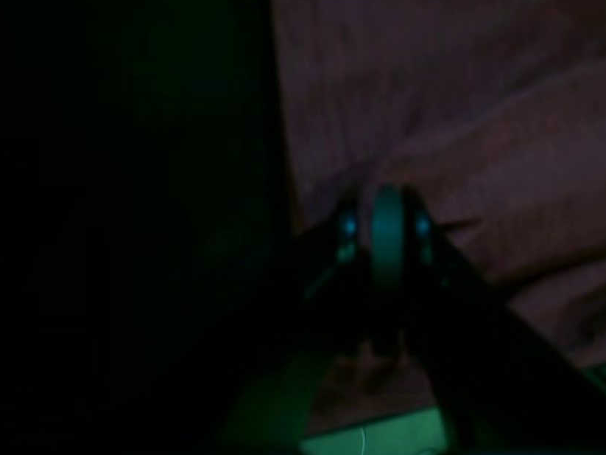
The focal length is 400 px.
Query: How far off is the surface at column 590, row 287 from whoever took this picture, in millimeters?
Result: 175 millimeters.
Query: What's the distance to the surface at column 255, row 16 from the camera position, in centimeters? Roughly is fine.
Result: 15 centimeters.
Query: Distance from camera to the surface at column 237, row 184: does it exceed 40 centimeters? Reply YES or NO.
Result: NO.
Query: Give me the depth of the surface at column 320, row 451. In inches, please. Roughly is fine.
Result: 45 inches.
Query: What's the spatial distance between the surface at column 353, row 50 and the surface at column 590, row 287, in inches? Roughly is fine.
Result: 6 inches.
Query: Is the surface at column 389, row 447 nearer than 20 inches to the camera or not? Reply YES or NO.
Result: NO.
